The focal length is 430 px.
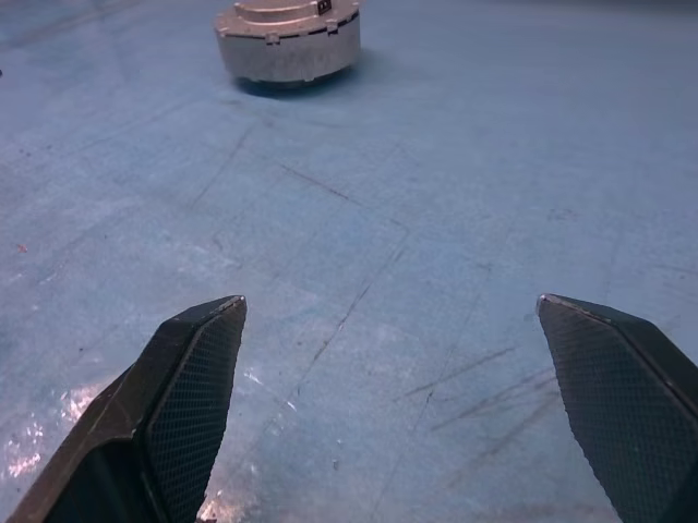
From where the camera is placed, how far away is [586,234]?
0.174 m

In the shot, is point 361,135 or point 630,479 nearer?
point 630,479

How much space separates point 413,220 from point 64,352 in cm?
14.1

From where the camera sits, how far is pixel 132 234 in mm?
190

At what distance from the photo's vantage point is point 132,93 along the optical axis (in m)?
0.302

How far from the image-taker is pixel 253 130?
0.838 feet

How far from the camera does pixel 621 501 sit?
71mm

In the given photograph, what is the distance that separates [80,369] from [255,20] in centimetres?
22.6

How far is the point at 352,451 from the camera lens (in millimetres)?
118

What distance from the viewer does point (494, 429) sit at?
0.119 m

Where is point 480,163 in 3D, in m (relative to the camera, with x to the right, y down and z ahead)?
(0.069, -0.050, 0.218)

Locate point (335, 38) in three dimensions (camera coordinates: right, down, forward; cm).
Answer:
(-0.5, -14.0, 26.7)

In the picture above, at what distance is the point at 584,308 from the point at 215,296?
0.403 feet

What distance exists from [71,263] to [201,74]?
195 millimetres

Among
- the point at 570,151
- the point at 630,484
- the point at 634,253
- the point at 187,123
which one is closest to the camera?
the point at 630,484

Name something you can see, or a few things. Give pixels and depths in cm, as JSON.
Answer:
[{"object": "housing", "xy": [287, 43], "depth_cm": 25.9}]

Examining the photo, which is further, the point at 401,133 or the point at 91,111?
the point at 91,111

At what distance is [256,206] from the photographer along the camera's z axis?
0.204 meters
